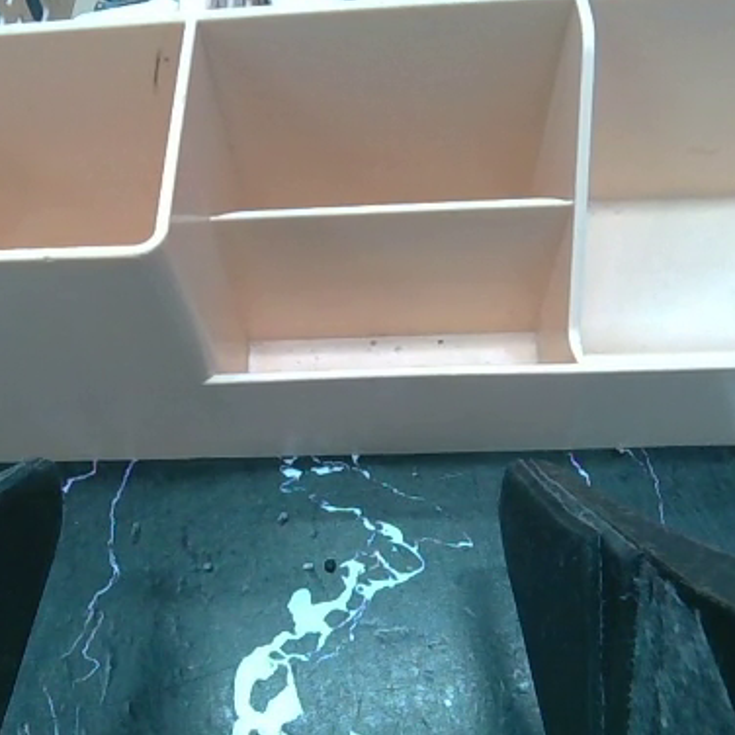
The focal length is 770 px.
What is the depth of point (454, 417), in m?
0.18
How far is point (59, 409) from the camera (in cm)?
18.3
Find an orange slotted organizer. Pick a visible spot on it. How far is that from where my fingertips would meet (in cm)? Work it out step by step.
Where the fingertips would meet: pixel (280, 473), depth ≈ 14.9 cm
Orange slotted organizer: pixel (362, 243), depth ≈ 17.4 cm
Ahead = object depth - fingertip depth = 17.4 - 14.9 = 2.5 cm
Right of the fingertips ≈ 1.7 cm
Down from the fingertips ≈ -4.9 cm
Total distance = √(ahead² + right² + down²) = √(2.5² + 1.7² + (-4.9)²) = 5.8 cm
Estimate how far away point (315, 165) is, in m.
0.19
